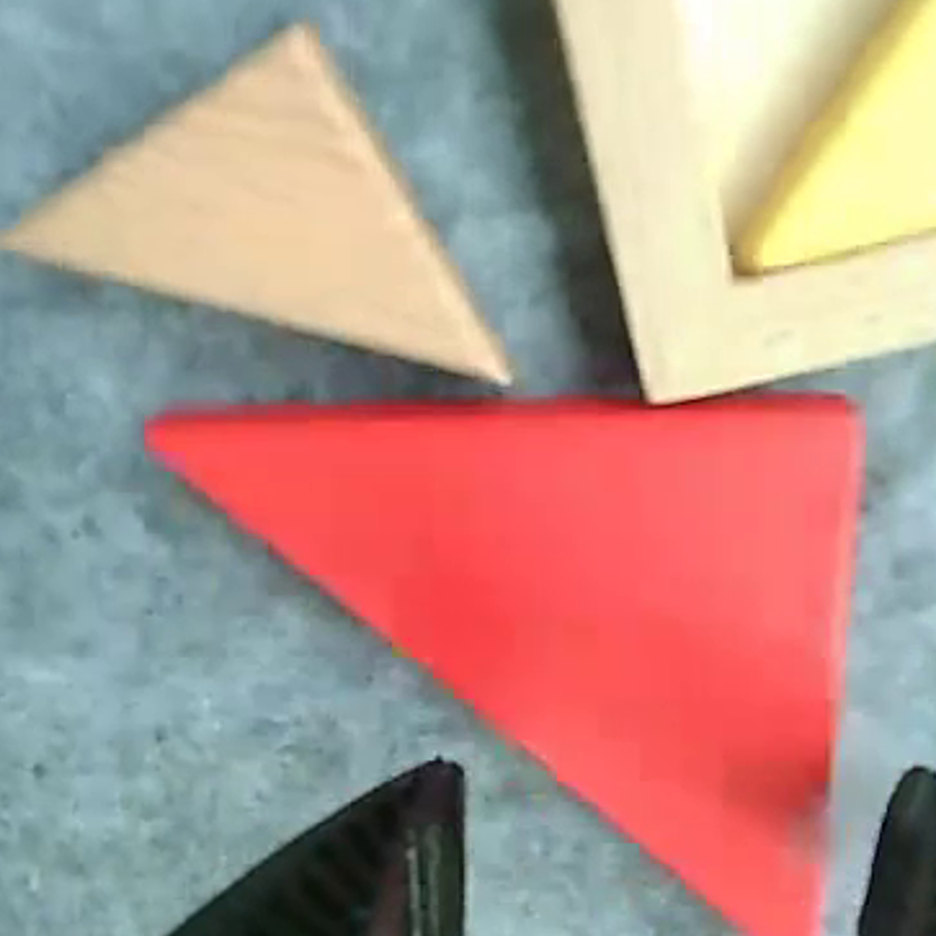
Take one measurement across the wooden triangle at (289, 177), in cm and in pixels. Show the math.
True size ≈ 2.3 cm
Opposite edges: (253, 315), (324, 49)
Size in pixels = √((324 - 253)² + (315 - 49)²) = 275 px
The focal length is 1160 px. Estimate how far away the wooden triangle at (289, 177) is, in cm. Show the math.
Depth = focal length · true size / size in pixels = 1160 · 2.3 / 275 = 9.7 cm
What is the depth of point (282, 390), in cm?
11.8
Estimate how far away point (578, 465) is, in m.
0.11
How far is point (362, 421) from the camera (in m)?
0.11
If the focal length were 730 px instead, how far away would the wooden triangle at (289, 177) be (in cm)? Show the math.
Depth = focal length · true size / size in pixels = 730 · 2.3 / 275 = 6.1 cm
